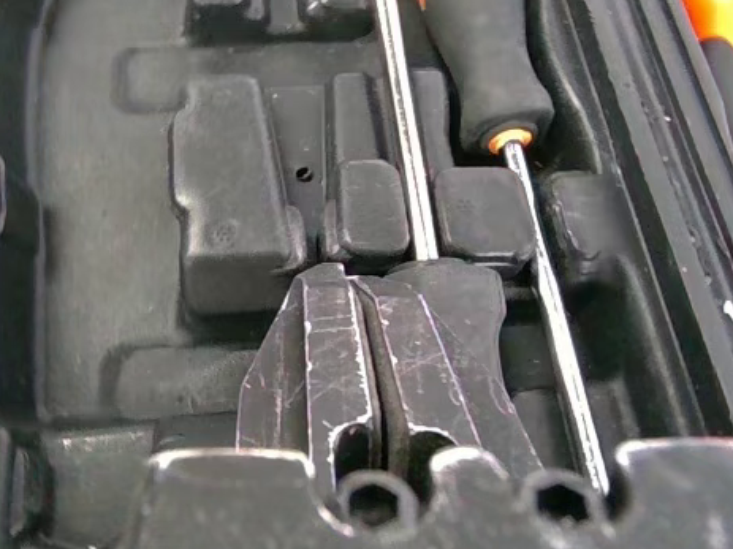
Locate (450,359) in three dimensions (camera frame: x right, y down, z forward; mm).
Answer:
(10, 10, 76)

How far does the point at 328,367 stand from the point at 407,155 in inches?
2.53

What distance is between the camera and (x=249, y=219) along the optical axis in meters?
0.11

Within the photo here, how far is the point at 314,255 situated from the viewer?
0.390 feet

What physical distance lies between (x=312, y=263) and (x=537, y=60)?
0.07m

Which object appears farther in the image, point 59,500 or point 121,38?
point 121,38

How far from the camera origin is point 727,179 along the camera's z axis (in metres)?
0.12

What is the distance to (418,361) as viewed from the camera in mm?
73

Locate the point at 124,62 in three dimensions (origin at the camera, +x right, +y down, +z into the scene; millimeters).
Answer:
(-58, -51, 145)

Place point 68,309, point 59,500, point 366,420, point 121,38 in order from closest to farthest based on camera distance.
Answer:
point 366,420
point 59,500
point 68,309
point 121,38

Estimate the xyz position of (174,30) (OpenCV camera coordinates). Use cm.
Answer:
(-4.7, -6.0, 15.1)

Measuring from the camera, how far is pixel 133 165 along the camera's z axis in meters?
0.14

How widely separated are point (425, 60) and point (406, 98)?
20 millimetres

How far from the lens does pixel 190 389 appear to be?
0.12 metres

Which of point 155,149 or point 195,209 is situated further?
point 155,149

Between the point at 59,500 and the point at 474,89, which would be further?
the point at 474,89

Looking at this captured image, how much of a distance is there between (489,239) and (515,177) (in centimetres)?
1.5

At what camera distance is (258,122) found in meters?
0.12

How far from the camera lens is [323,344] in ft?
0.24

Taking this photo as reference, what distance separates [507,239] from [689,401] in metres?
0.04

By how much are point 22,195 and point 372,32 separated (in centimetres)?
9.0

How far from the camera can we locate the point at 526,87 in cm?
13.2

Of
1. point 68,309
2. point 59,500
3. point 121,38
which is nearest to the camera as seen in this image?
point 59,500
